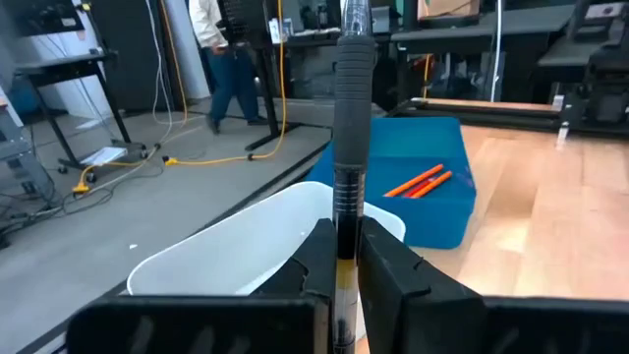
* **dist the black pen at (350, 147) to pixel (90, 215):** 9 feet
